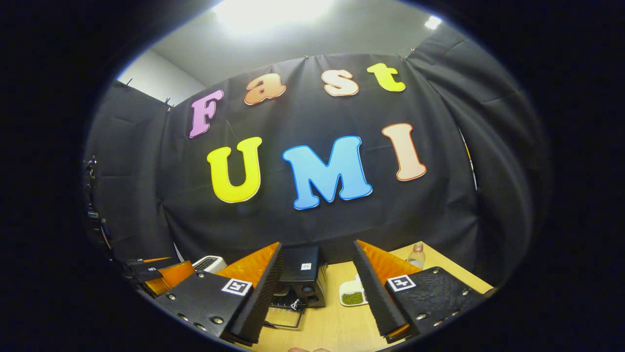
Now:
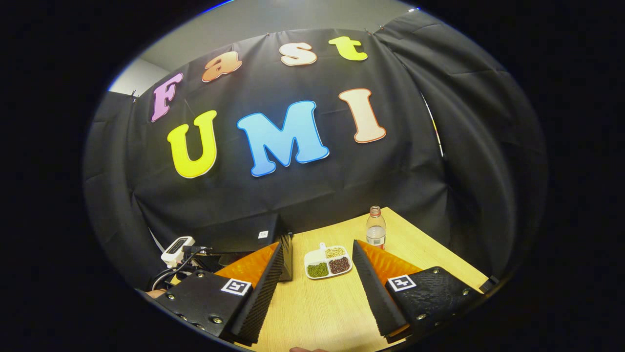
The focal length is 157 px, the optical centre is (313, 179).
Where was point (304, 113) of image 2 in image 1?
[350, 149]
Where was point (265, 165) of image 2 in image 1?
[309, 200]
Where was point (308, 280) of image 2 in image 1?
[342, 307]
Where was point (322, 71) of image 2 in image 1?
[364, 103]
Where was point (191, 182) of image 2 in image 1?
[229, 206]
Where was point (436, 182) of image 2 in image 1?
[468, 215]
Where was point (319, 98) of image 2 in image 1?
[363, 132]
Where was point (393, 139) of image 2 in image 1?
[432, 176]
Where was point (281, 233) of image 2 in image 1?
[320, 265]
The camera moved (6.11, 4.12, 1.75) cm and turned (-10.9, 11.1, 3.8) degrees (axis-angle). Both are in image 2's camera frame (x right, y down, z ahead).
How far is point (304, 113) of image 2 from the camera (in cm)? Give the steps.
Same point in image 1: (350, 149)
Lens distortion: too large to triangulate
Estimated depth ≈ 62.7 cm
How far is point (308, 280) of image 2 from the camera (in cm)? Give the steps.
Same point in image 1: (342, 307)
Lens distortion: too large to triangulate
Estimated depth ≈ 40.5 cm
